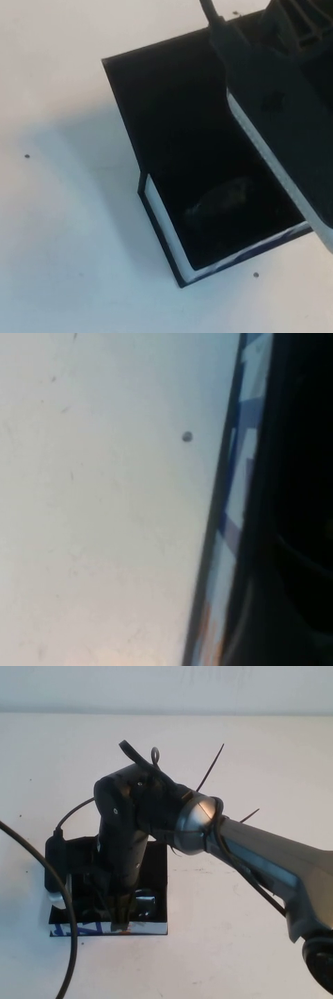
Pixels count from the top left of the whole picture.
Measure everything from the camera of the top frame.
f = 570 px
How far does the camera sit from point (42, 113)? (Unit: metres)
In camera coordinates, point (42, 113) has a depth of 0.387 m.
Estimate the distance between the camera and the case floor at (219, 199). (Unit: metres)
The depth of the case floor at (219, 199) is 0.325 m.
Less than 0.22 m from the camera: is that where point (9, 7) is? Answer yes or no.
No.
